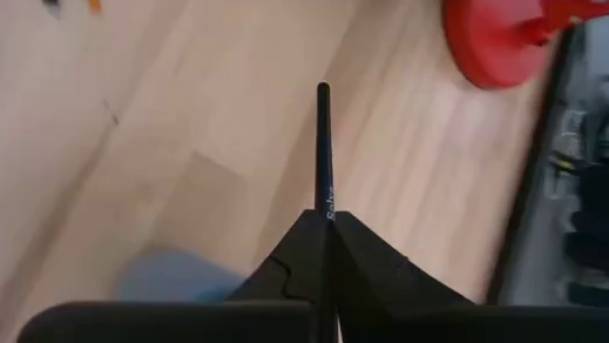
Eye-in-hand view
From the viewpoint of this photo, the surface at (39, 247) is 200 millimeters away.
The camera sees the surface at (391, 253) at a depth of 79 millimeters.
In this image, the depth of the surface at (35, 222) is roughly 199 millimeters.
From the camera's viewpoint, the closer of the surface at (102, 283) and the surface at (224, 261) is the surface at (102, 283).
